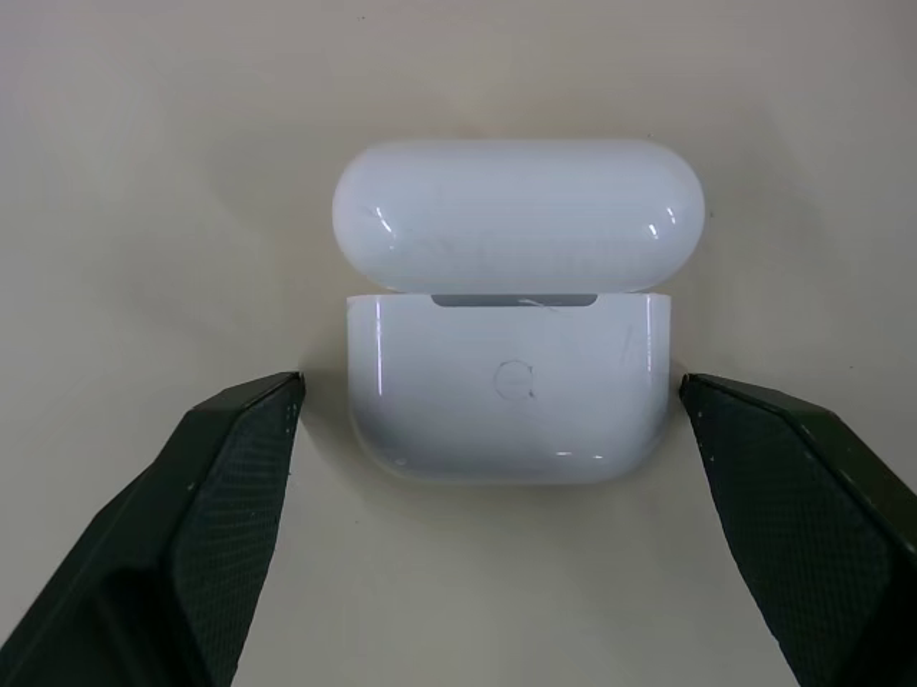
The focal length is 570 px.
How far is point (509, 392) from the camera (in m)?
0.086
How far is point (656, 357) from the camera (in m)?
0.090
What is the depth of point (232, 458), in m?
0.068
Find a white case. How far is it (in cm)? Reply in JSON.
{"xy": [510, 394], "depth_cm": 8.6}
